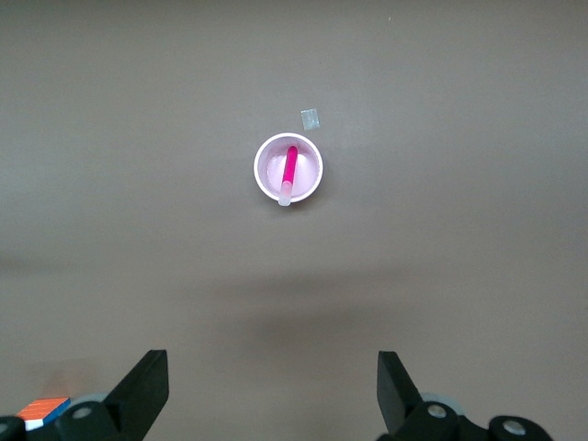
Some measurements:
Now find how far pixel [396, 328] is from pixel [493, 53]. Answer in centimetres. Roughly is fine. roughly 45 cm
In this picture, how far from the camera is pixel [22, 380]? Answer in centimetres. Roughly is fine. roughly 61 cm
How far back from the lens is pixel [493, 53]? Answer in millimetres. roughly 533 mm
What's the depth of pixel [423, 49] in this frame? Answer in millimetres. roughly 536 mm
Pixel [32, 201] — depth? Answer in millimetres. roughly 578 mm
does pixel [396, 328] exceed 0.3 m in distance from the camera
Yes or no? yes
